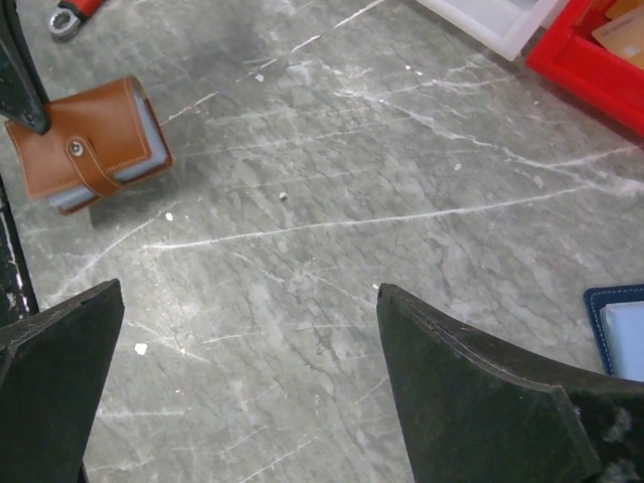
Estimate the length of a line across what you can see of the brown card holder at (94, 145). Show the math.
Real size ≈ 10.7 cm
Edge pixels: (25, 174), (154, 116)
Apparent size = √((154 - 25)² + (174 - 116)²) = 141 px
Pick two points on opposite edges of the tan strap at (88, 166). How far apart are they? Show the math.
Real size ≈ 5.0 cm
Edge pixels: (68, 138), (110, 195)
Apparent size = √((110 - 68)² + (195 - 138)²) = 71 px
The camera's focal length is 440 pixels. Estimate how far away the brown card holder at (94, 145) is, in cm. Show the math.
Depth = focal length · real size / apparent size = 440 · 10.7 / 141 = 33.4 cm
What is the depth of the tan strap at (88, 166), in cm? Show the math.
Depth = focal length · real size / apparent size = 440 · 5.0 / 71 = 31.0 cm
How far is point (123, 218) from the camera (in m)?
0.369
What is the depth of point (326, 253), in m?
0.324
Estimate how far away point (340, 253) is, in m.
0.322
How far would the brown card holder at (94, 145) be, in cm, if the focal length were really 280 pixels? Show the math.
Depth = focal length · real size / apparent size = 280 · 10.7 / 141 = 21.2 cm
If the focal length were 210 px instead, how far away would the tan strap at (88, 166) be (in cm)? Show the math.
Depth = focal length · real size / apparent size = 210 · 5.0 / 71 = 14.8 cm
